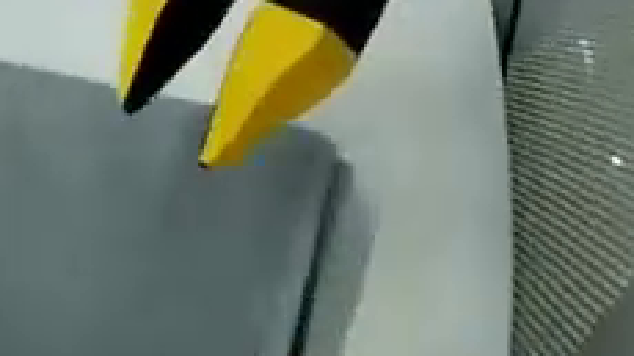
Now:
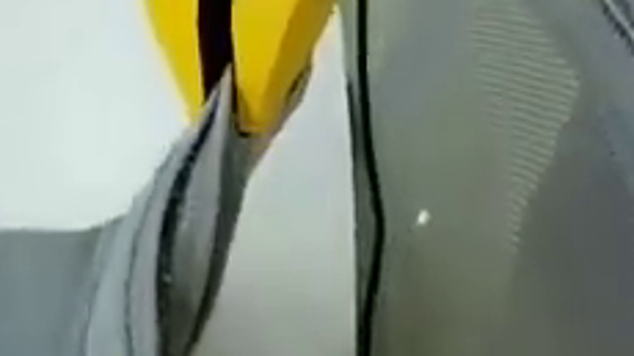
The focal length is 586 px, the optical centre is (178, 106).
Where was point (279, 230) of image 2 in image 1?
[408, 123]
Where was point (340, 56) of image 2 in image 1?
out of view
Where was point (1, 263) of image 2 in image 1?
[1, 100]
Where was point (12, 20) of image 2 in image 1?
out of view
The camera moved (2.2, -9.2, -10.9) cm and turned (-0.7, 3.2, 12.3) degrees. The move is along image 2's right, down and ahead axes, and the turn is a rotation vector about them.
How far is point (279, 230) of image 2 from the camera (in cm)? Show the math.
Same point in image 1: (408, 123)
Lens distortion: too large to triangulate
Estimated depth ≈ 35.3 cm
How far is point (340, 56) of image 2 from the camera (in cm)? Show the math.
Same point in image 1: out of view, so can't triangulate
Estimated depth ≈ 44.3 cm
